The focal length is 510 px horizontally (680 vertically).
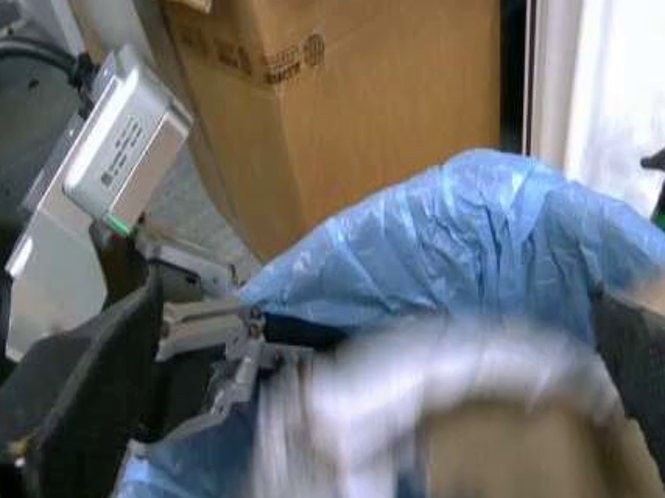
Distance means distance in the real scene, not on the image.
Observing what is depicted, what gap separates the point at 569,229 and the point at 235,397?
14.6 centimetres

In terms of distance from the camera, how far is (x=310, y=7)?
1.807ft

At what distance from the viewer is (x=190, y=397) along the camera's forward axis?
19.9 centimetres

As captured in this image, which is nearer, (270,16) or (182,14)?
(270,16)

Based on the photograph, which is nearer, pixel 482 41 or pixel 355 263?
pixel 355 263

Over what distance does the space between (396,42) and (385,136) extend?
88 millimetres

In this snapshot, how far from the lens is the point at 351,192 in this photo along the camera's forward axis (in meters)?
0.67

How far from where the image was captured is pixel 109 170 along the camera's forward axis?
17.0 cm

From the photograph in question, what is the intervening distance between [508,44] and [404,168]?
212mm

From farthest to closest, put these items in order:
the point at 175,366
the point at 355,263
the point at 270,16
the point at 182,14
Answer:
the point at 182,14 → the point at 270,16 → the point at 355,263 → the point at 175,366

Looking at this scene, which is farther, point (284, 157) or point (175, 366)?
point (284, 157)

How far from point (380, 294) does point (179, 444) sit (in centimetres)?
10.8

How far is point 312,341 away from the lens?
0.815 feet

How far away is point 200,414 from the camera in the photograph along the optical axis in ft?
0.66

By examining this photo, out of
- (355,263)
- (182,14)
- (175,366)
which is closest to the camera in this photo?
(175,366)

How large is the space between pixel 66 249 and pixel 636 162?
24.97 inches

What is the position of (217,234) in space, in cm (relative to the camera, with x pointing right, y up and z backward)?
(-22.6, 2.0, -97.9)

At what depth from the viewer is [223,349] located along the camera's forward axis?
0.20 metres

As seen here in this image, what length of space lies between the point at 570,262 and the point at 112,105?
17.8 centimetres

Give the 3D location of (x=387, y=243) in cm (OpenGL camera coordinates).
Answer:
(2.5, 0.2, -24.1)

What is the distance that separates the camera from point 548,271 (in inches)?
8.44

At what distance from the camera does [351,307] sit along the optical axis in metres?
0.25

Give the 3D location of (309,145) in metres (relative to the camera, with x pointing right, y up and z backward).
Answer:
(-0.029, 0.091, -0.607)
